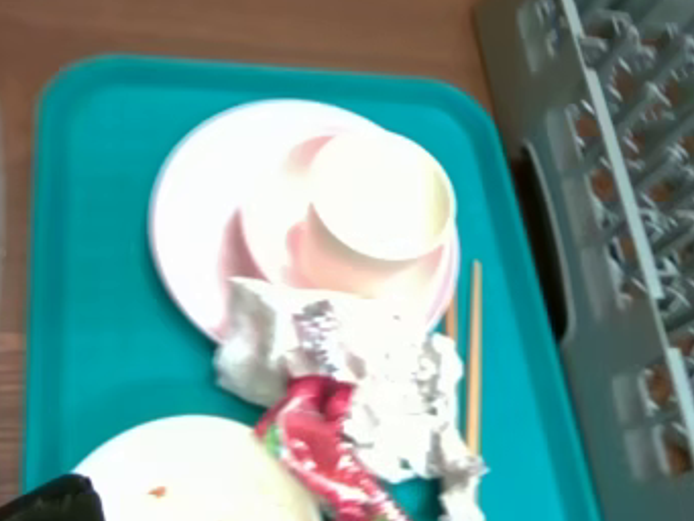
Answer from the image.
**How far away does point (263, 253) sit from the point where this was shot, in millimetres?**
around 371 mm

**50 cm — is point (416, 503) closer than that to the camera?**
yes

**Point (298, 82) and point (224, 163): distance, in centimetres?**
around 9.0 cm

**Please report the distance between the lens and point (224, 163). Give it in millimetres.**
around 418 mm

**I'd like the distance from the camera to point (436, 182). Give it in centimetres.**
around 35.3 cm

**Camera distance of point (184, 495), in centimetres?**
around 33.1 cm

